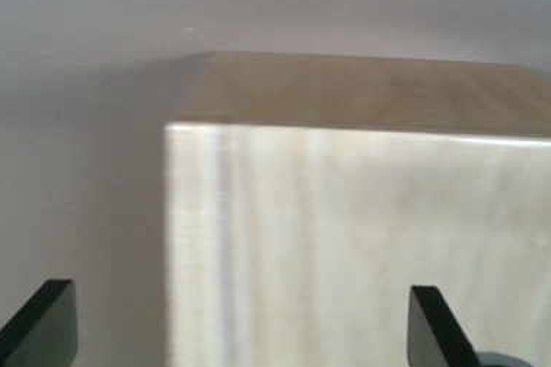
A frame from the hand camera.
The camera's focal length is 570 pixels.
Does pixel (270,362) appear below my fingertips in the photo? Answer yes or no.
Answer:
yes
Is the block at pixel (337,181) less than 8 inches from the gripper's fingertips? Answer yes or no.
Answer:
yes
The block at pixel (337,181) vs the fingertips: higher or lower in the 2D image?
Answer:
higher
